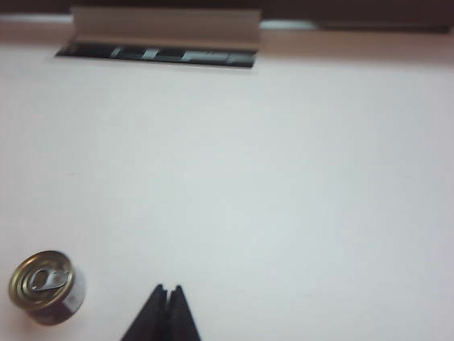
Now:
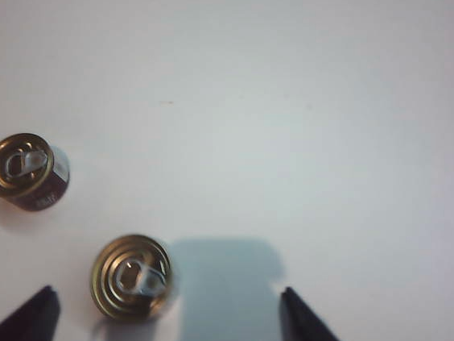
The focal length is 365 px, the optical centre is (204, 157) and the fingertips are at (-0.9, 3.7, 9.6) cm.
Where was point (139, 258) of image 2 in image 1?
[48, 266]
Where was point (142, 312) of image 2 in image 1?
[48, 300]
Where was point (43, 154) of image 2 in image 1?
out of view
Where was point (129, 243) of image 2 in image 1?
[39, 259]
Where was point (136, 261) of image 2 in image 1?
[45, 268]
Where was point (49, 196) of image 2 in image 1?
out of view
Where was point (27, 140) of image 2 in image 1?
out of view
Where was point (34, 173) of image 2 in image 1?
out of view
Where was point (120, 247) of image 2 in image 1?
[33, 262]
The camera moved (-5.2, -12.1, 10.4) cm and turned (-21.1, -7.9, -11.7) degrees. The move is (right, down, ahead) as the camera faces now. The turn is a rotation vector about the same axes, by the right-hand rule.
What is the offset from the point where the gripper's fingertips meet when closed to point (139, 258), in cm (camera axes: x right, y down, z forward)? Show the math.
Match in image 1: (48, 266)
Lens distortion: small
Corrected for the turn = (48, 266) rotated by (21.1, 7.9, 11.7) degrees = (104, 101)
Disparity in y = 101 - 258 = -157 px
Pixels from centre = 101 - 157 = -56 px
Depth = (focal length × move down - pixels from centre × move ahead) / disparity = (365 × (-12.1) - (-56) × 10.4) / (-157) = (-4416.5 - (-582.4)) / (-157) = -3834.1 / (-157) = 24.4 cm
Right of the camera = (x - centre x) × depth / focal length = (139 - 204) × 24.4 / 365 = -4.3 cm
Down from the camera = (y - centre y) × depth / focal length = (258 - 157) × 24.4 / 365 = 6.8 cm
From the fingertips = (right, down, depth) - fingertips = (-4.3, 6.8, 24.4) - (-0.9, 3.7, 9.6) = (-3.4, 3.1, 14.8) cm
Between the fingers? no
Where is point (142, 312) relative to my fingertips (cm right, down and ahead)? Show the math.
Match in image 1: (48, 300)
Lens distortion: small
Corrected for the turn = (48, 300) rotated by (21.1, 7.9, 11.7) degrees = (101, 131)
Disparity in y = 131 - 312 = -181 px
Pixels from centre = 131 - 157 = -26 px
Depth = (focal length × move down - pixels from centre × move ahead) / disparity = (365 × (-12.1) - (-26) × 10.4) / (-181) = (-4416.5 - (-270.4)) / (-181) = -4146.1 / (-181) = 22.9 cm
Right of the camera ≈ -3.8 cm
Down from the camera ≈ 9.6 cm
From the fingertips = (right, down, depth) - fingertips = (-3.8, 9.6, 22.9) - (-0.9, 3.7, 9.6) = (-2.9, 5.9, 13.3) cm
Between the fingers? no
